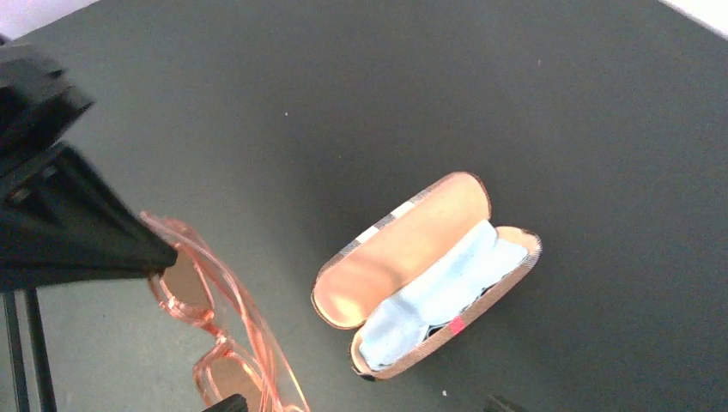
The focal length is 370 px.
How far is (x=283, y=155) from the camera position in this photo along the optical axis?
37.6cm

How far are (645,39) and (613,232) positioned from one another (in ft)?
0.743

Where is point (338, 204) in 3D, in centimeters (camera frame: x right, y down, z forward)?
(-2.2, 0.0, 34.6)

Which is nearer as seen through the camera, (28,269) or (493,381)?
(28,269)

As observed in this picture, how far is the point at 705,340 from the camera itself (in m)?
0.267

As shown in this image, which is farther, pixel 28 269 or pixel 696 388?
pixel 696 388

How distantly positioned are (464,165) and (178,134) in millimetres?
303

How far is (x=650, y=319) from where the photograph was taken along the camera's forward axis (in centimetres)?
27.7

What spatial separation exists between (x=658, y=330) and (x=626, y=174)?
0.131m

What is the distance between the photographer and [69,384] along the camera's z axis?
0.988 ft

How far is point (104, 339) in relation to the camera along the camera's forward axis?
1.030ft

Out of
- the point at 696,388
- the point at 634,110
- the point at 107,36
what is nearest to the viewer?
the point at 696,388

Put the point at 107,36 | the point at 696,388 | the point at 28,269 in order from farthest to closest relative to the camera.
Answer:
the point at 107,36
the point at 696,388
the point at 28,269

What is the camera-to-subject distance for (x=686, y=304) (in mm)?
278

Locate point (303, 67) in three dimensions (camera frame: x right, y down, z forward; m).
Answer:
(-0.067, -0.157, 0.427)

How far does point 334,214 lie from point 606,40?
0.338 metres

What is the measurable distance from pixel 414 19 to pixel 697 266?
36.6 centimetres

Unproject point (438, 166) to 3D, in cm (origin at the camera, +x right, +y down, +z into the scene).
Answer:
(7.1, -3.6, 35.1)

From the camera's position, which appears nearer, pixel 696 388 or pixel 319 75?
pixel 696 388

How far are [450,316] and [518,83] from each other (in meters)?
0.257

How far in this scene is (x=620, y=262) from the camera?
296mm

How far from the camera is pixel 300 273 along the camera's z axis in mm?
321

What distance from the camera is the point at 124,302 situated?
326 millimetres
